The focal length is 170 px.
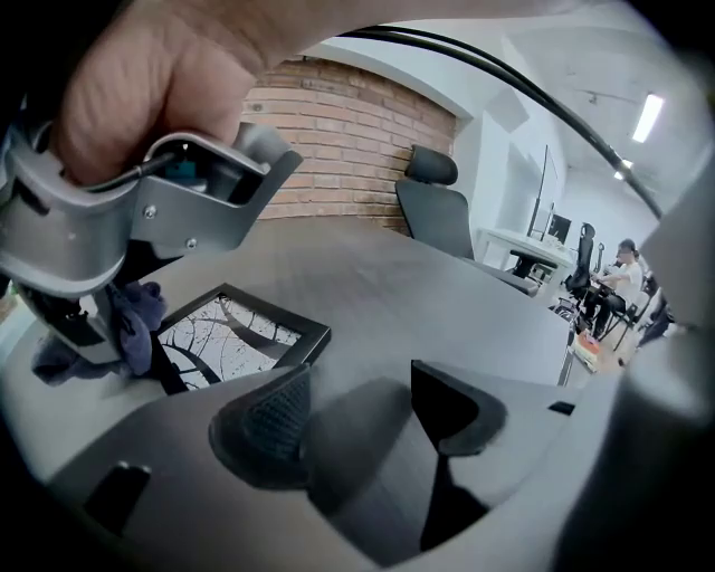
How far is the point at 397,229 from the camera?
0.916 m

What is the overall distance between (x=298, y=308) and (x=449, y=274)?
0.241 m

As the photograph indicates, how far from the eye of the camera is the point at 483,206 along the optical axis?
0.879 metres

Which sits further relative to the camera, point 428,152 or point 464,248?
point 464,248

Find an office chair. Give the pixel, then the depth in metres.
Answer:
(437, 206), 0.742 metres

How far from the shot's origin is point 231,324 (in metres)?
0.129

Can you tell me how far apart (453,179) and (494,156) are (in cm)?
39.3

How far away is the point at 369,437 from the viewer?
7.5 cm

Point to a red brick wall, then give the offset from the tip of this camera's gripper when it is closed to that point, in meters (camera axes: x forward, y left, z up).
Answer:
(334,146), offset (0.469, 0.111, 0.615)

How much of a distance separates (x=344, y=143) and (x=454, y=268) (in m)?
0.677

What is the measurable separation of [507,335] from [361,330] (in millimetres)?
160

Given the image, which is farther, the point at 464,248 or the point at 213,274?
the point at 464,248

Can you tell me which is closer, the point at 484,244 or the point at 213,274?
the point at 213,274

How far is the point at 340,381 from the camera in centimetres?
10.6

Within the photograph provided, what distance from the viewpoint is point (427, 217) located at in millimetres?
714

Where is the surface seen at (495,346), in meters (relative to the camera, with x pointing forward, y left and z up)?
(0.132, -0.132, -0.062)

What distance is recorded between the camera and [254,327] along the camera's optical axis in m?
0.130

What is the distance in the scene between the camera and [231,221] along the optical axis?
2.43 inches

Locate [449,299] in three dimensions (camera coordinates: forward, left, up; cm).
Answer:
(20.0, -11.5, -2.2)
